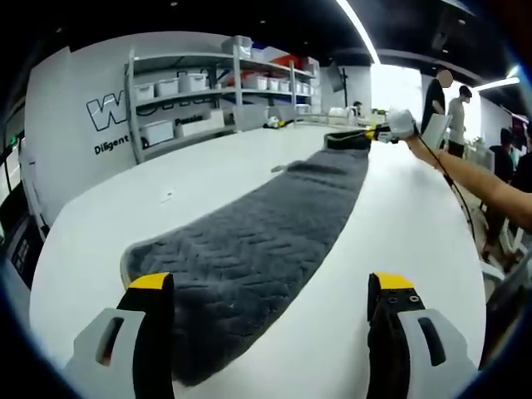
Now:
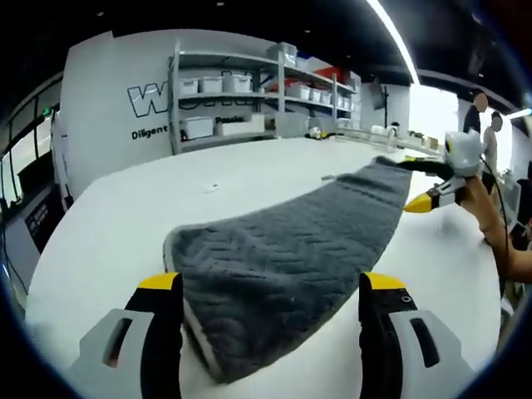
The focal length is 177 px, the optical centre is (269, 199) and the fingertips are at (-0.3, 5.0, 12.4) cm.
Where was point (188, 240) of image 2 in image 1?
[139, 258]
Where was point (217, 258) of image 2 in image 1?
[166, 271]
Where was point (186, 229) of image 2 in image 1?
[137, 246]
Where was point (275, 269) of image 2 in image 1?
[218, 276]
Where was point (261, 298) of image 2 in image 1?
[201, 307]
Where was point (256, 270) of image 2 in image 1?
[199, 279]
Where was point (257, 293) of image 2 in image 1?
[197, 303]
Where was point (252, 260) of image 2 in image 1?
[196, 269]
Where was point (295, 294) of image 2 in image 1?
[235, 300]
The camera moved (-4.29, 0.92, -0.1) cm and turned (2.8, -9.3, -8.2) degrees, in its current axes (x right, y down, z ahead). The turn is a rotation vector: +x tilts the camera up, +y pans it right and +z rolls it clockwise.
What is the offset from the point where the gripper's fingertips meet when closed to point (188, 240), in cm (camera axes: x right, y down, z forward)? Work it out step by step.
Same point in image 1: (139, 258)
Lens distortion: too large to triangulate
Estimated depth ≈ 18.6 cm
Right of the camera ≈ -9.5 cm
Down from the camera ≈ 4.8 cm
From the fingertips = (right, down, depth) - fingertips = (-9.5, 4.8, 18.6) - (-0.3, 5.0, 12.4) = (-9.2, -0.2, 6.2) cm
Would the fingertips close on that exact spot? no
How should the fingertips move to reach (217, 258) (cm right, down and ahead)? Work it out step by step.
Same point in image 1: (166, 271)
Lens distortion: too large to triangulate
Estimated depth ≈ 17.5 cm
Right of the camera ≈ -5.6 cm
Down from the camera ≈ 6.3 cm
From the fingertips = (right, down, depth) - fingertips = (-5.6, 6.3, 17.5) - (-0.3, 5.0, 12.4) = (-5.3, 1.3, 5.1) cm
Would the fingertips close on that exact spot? no
